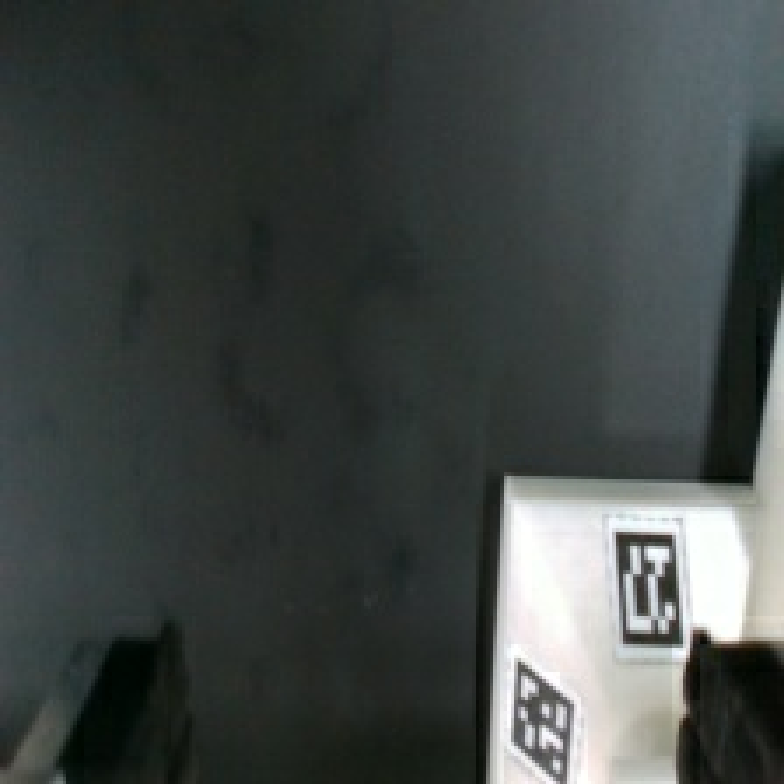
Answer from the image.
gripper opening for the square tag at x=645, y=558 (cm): 2.4
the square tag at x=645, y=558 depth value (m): 0.178
